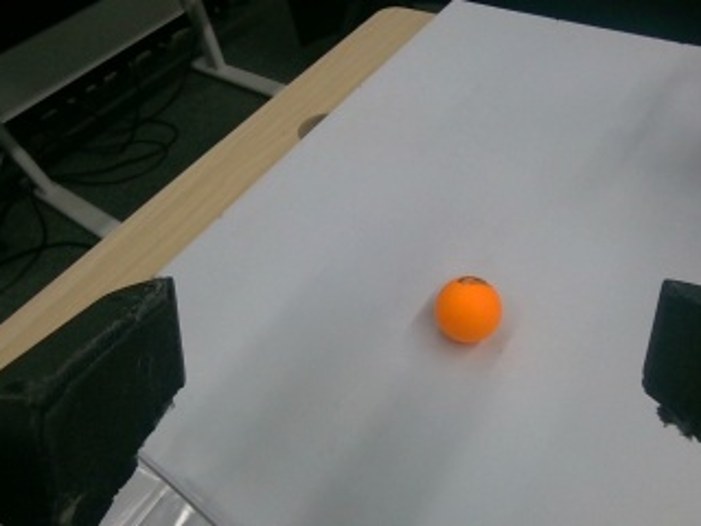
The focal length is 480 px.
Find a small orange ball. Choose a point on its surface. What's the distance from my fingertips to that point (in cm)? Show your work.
Where the fingertips would meet: pixel (410, 294), depth ≈ 11.4 cm
Small orange ball: pixel (467, 303), depth ≈ 27.8 cm
Ahead = object depth - fingertip depth = 27.8 - 11.4 = 16.4 cm
Right of the fingertips ≈ 4.7 cm
Down from the fingertips ≈ 1.6 cm
Straight-line distance = √(ahead² + right² + down²) = √(16.4² + 4.7² + 1.6²) = 17.1 cm
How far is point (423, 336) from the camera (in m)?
0.31
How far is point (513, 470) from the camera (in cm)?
25.8
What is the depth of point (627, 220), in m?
0.35
